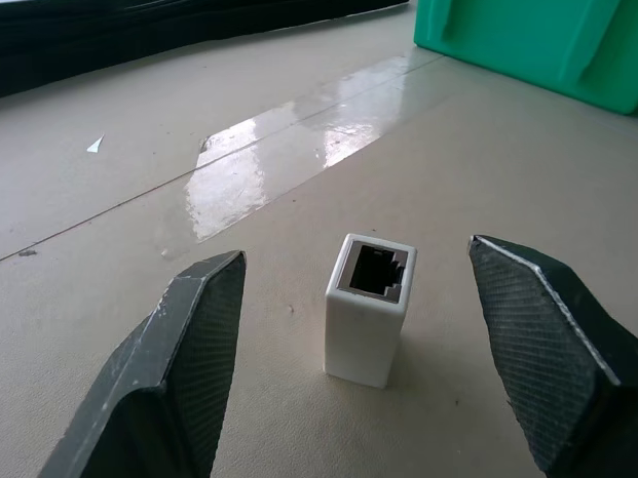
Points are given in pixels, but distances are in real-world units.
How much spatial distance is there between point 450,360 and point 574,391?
5.0 cm

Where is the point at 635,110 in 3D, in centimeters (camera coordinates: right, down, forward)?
(18.0, -7.4, 22.6)

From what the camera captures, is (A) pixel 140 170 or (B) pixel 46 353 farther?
(A) pixel 140 170

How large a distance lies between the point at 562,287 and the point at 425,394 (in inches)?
1.99

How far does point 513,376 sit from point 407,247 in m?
0.04

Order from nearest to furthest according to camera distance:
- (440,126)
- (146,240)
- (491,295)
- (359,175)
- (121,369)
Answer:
(121,369) → (491,295) → (146,240) → (359,175) → (440,126)

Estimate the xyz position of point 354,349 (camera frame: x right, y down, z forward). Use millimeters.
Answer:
(9, 27, 99)

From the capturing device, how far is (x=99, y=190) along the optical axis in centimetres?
17.1

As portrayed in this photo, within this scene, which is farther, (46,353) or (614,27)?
(614,27)

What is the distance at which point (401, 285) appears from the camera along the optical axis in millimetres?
88

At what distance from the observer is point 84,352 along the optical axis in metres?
0.11

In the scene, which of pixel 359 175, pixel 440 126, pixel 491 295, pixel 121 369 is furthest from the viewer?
pixel 440 126

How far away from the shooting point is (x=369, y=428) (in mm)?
101

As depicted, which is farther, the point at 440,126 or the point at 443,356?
the point at 440,126

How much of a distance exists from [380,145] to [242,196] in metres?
0.08

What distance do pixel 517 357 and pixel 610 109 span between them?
21.5 centimetres

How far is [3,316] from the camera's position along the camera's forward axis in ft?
0.41

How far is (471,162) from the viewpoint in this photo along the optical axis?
190 millimetres

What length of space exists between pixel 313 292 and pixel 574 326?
0.08 m

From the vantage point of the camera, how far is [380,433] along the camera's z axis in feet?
0.33

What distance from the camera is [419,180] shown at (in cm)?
18.0

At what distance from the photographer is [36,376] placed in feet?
0.36

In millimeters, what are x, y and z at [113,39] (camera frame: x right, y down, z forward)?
(-127, -124, 249)
